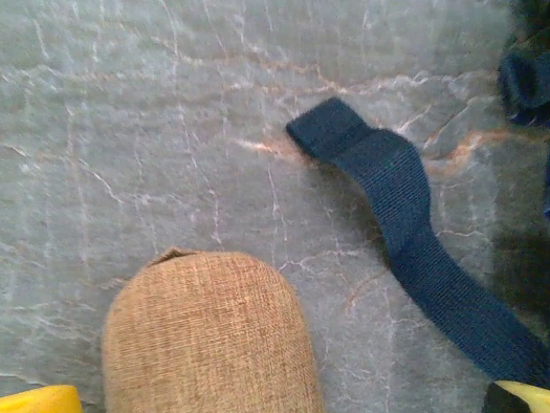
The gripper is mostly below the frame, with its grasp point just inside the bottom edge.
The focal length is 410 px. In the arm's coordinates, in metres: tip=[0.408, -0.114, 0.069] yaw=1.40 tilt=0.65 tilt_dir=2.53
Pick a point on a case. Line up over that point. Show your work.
Case: pixel (211, 377)
Spot straight below the gripper: (260, 390)
Gap right in the picture ~ -0.013 m
Gap up in the picture ~ 0.004 m
Picture right, in the arm's axes = (cos(yaw), sin(yaw)) = (cos(1.40), sin(1.40)) = (0.170, 0.985)
Picture up, in the arm's axes = (-sin(yaw), cos(yaw)) = (-0.985, 0.170)
Move = gap right * picture right + gap up * picture up = -0.013 * (0.170, 0.985) + 0.004 * (-0.985, 0.170) = (-0.006, -0.012) m
Target = tip + move = (0.408, -0.114) + (-0.006, -0.012) = (0.402, -0.126) m
Length of the move = sqrt((-0.006)**2 + (-0.012)**2) = 0.013 m
Lined up before the move (within 0.02 m)? 0.013 < 0.02, so yes
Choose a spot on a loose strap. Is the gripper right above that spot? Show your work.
Loose strap: pixel (415, 262)
Spot straight below the gripper: (260, 390)
Gap right in the picture ~ 0.070 m
Gap up in the picture ~ 0.039 m
Picture right, in the arm's axes = (cos(yaw), sin(yaw)) = (cos(1.40), sin(1.40)) = (0.170, 0.985)
Picture up, in the arm's axes = (-sin(yaw), cos(yaw)) = (-0.985, 0.170)
Move = gap right * picture right + gap up * picture up = 0.070 * (0.170, 0.985) + 0.039 * (-0.985, 0.170) = (-0.027, 0.076) m
Target = tip + move = (0.408, -0.114) + (-0.027, 0.076) = (0.381, -0.038) m
Length of the move = sqrt((-0.027)**2 + 0.076**2) = 0.081 m
Lined up (within 0.02 m)? 0.081 >= 0.02, so no
